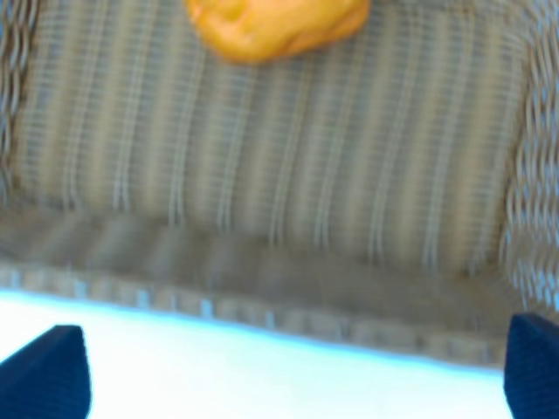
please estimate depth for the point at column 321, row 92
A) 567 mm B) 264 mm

B

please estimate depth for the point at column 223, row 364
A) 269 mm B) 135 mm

A

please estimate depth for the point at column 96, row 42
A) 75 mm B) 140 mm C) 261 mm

C

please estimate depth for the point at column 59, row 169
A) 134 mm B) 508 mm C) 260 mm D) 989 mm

C

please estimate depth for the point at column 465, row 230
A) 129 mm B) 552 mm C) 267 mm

C

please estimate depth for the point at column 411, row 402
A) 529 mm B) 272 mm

B

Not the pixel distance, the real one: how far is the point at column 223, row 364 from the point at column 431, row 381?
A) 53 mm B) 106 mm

B

